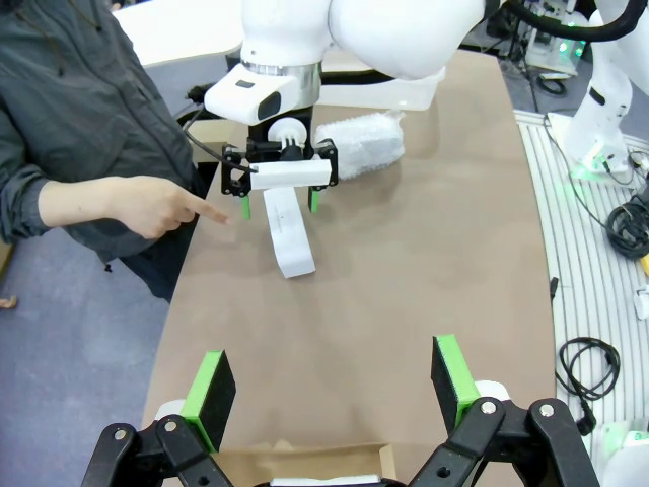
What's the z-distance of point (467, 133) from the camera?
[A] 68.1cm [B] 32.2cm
A

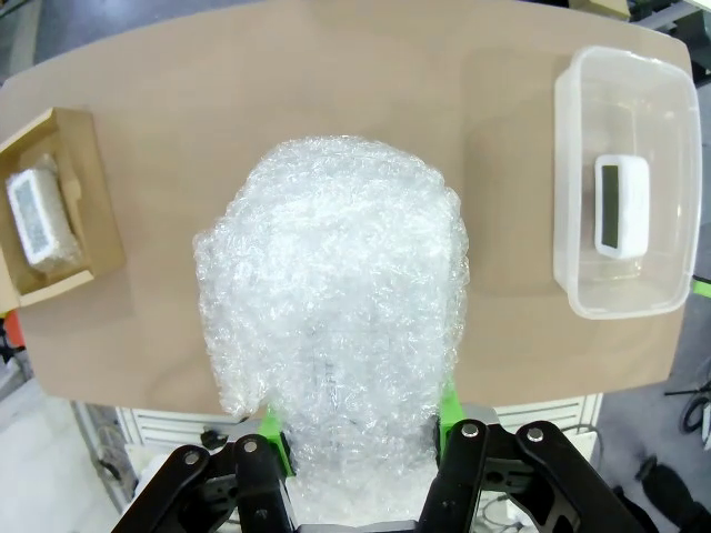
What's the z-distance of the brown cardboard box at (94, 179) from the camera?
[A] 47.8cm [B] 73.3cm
A

